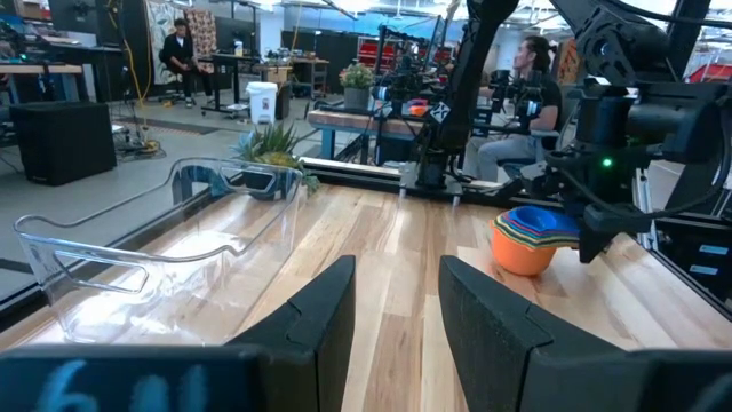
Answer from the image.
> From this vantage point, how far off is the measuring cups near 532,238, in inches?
18.3
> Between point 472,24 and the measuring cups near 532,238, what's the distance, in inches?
14.5
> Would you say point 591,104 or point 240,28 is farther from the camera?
point 240,28
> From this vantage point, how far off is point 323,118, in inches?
57.7
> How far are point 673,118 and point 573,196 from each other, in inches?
5.1
